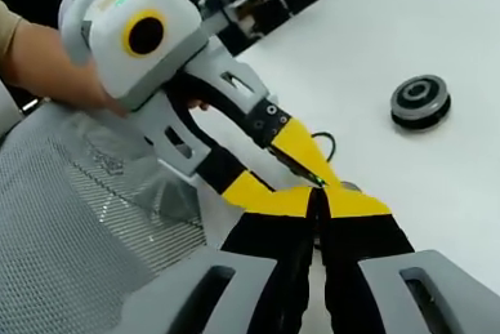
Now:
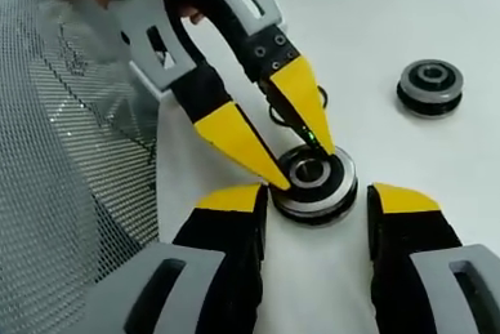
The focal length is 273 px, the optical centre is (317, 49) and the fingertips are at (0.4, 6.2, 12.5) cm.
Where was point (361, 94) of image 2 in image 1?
[362, 126]
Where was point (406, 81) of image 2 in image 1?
[396, 106]
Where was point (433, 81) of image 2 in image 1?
[419, 98]
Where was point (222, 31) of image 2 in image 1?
[226, 113]
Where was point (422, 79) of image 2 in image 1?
[408, 99]
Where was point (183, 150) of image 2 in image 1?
[223, 215]
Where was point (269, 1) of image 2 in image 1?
[255, 80]
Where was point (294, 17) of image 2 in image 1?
[293, 73]
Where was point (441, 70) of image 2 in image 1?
[424, 84]
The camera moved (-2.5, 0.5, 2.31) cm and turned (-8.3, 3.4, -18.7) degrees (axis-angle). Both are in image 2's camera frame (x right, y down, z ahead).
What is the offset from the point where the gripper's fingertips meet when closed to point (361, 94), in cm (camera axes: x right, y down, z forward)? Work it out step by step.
Match in image 1: (362, 126)
Lens distortion: small
With the camera's turn undone = (362, 126) rotated by (8.3, -3.4, 18.7) degrees = (325, 92)
Disparity in x = 325 - 361 = -36 px
Pixels from centre = 325 - 317 = 8 px
Depth = (focal length * move right - pixels from centre * move ahead) / disparity = (273 * (-2.5) - 8 * 2.31) / (-36) = (-682.5 - 18.48) / (-36) = -700.98 / (-36) = 19.5 cm
Right of the camera = (x - centre x) * depth / focal length = (361 - 317) * 19.5 / 273 = 3.1 cm
Down from the camera = (y - centre y) * depth / focal length = (94 - 49) * 19.5 / 273 = 3.2 cm
Offset = (right, down, depth) - fingertips = (3.1, 3.2, 19.5) - (0.4, 6.2, 12.5) = (2.7, -3.0, 7.0) cm
If I closed now, would that point be between the fingertips? no
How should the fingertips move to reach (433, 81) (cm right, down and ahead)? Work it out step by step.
Match in image 1: (419, 98)
Lens distortion: too large to triangulate
Estimated depth: about 15.4 cm
Right of the camera: about 7.0 cm
Down from the camera: about 2.0 cm
Offset = (right, down, depth) - fingertips = (7.0, 2.0, 15.4) - (0.4, 6.2, 12.5) = (6.6, -4.2, 2.9) cm
If I closed now, would that point be between the fingertips? no
